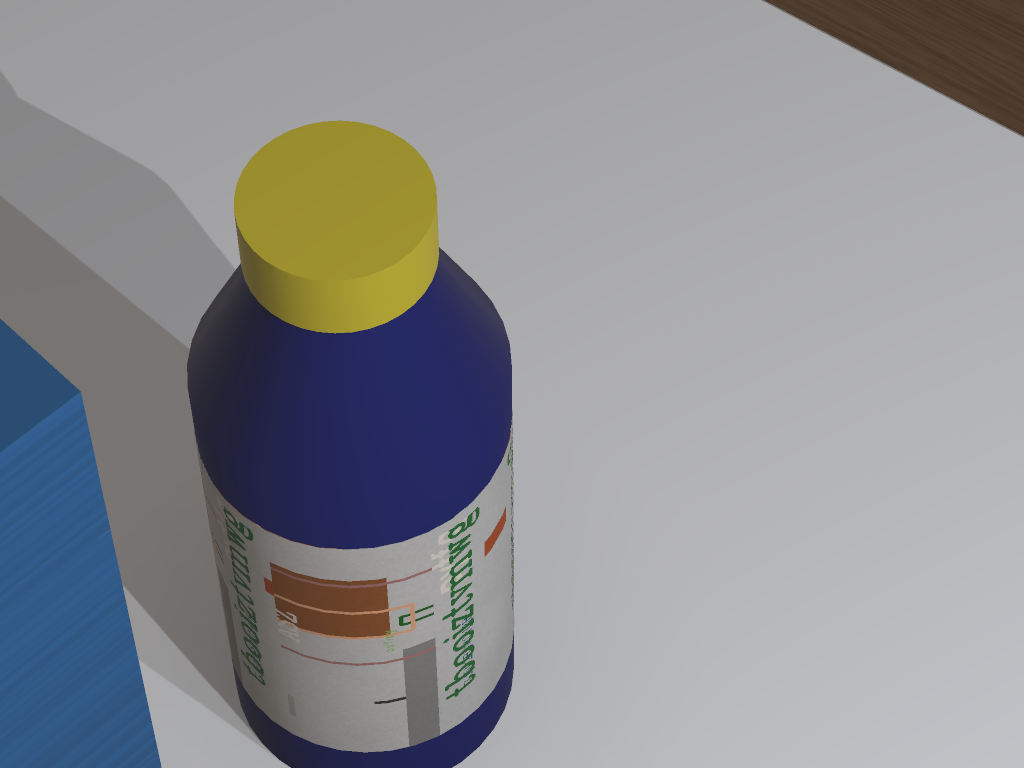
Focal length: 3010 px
what depth is the spot at 264,367 at
Give it in m.
Answer:
0.46
does the bottle @ 357,461 exceed 0.93m in distance from the camera
Answer:
no
Estimate the distance between the camera and the spot at 277,450. Give it in m.
Answer:
0.46
If I'm looking through this camera, how far away is the spot at 314,363? Give it in m.
Answer:
0.45
From the camera's point of view, which is nearer: the spot at 424,151 or the spot at 296,642?
Answer:
spot at 296,642
Estimate the distance between the camera and the spot at 958,94. Give it in m.
Answer:
1.68
Now find how far the bottle @ 357,461 is from the spot at 424,151. Give it in m.
Answer:
0.18
